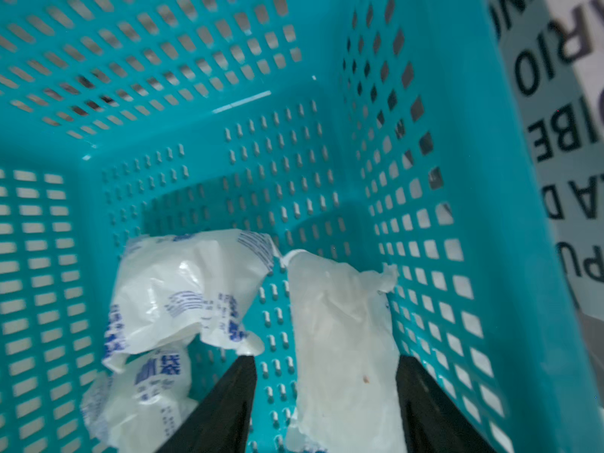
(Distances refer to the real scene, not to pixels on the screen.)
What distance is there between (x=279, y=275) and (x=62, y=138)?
0.16m

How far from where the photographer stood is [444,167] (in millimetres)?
80

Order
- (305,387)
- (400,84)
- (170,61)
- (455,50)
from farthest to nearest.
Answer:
(170,61) → (305,387) → (400,84) → (455,50)

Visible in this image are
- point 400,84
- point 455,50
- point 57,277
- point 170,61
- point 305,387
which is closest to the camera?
point 455,50

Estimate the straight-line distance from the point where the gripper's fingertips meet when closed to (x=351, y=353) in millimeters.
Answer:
25

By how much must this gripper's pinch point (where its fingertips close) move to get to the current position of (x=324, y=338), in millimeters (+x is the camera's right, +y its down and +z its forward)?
(3, 0, 26)

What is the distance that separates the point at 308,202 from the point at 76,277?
0.16 meters

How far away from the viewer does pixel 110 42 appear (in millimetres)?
136

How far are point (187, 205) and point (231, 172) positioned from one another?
38 mm

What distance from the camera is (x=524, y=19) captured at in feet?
0.29

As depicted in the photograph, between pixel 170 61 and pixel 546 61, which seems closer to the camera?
pixel 546 61

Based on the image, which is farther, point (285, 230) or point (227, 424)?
point (285, 230)

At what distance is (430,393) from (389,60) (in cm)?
10.9

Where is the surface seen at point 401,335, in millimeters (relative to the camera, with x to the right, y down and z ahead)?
(59, 59, 144)

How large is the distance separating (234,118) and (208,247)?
0.293 ft

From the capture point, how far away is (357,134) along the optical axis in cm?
15.0

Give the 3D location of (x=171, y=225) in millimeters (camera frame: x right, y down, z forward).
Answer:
(-90, -1, 185)

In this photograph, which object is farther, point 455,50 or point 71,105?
point 71,105

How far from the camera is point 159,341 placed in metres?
0.14

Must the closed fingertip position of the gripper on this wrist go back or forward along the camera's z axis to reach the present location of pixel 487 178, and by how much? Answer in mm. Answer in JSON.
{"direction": "back", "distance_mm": 31}

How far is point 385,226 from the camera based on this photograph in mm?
137

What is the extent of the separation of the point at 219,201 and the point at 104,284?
0.10 m

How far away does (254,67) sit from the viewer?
0.513ft

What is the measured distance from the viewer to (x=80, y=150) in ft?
0.61

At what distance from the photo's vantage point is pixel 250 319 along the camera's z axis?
6.80 inches

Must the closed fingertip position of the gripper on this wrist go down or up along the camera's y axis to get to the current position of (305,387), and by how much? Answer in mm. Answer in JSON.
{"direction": "down", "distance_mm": 23}

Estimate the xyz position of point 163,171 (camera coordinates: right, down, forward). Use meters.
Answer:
(-0.096, -0.036, 0.186)
